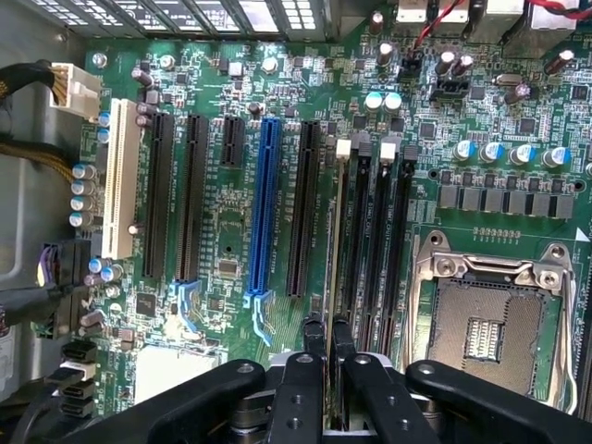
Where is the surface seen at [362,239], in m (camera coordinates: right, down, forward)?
(0.034, 0.007, 0.187)

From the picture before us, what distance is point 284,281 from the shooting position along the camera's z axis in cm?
19.8

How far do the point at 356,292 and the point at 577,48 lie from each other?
0.514 ft

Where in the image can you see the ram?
[335,241]

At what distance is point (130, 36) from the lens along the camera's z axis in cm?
20.2

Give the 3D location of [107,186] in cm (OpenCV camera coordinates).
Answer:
(-10.1, -2.1, 19.5)

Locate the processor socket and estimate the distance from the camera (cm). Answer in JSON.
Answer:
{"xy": [481, 314], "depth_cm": 18.0}

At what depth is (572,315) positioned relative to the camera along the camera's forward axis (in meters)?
0.17

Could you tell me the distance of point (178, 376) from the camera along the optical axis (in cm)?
20.3

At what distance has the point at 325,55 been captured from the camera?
18.9cm

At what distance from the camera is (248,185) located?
19.9 centimetres

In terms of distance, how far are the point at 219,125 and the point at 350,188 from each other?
0.08 meters

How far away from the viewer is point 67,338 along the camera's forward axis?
219 mm

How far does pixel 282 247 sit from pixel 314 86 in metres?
0.09

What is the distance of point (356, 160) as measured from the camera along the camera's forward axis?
7.31 inches

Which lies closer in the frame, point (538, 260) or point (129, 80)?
point (538, 260)

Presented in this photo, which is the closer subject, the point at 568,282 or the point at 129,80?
the point at 568,282

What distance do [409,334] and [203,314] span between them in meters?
0.11

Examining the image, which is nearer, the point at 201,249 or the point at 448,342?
the point at 448,342
